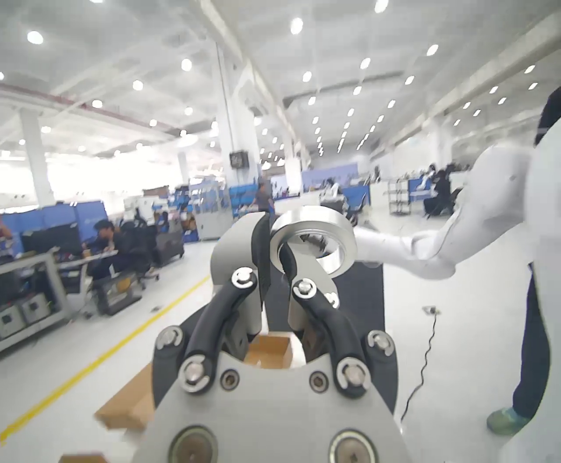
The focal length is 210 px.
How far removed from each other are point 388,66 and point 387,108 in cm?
146.8

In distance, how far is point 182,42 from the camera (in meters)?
4.389

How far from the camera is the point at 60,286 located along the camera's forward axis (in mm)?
2407

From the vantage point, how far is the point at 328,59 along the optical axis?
18.215ft

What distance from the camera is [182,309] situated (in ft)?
8.139

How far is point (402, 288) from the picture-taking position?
2272mm

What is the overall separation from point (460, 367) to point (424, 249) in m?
1.311

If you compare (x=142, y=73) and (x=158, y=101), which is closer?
(x=142, y=73)

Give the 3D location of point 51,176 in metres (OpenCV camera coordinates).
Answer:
(-6.132, -1.593, 5.351)

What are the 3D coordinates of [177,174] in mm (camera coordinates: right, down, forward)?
(-3461, -2158, 7457)

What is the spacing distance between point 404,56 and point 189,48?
5.576 meters

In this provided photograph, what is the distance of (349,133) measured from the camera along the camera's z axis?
24.559 feet

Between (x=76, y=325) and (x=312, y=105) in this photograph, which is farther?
(x=312, y=105)

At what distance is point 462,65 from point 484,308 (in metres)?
7.183

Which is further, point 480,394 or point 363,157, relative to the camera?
point 363,157

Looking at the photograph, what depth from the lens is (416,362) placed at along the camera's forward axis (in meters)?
1.312

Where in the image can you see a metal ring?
[313,245]

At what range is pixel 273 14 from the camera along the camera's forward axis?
167.44 inches
